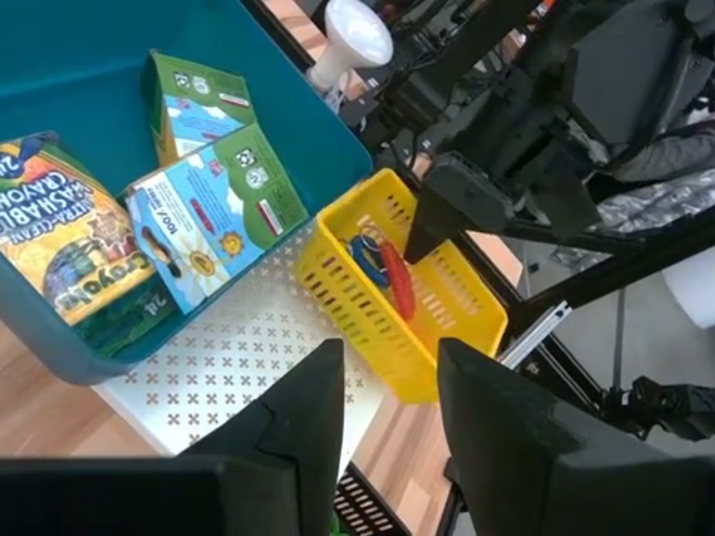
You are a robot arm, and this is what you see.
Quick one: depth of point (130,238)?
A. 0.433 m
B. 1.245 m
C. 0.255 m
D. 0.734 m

C

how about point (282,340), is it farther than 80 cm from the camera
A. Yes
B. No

B

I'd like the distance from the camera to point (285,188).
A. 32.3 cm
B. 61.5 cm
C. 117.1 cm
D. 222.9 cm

A

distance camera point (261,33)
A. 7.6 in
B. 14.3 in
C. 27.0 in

B

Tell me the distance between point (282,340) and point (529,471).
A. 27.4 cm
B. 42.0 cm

A

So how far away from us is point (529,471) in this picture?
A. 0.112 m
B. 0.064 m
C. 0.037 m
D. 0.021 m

B

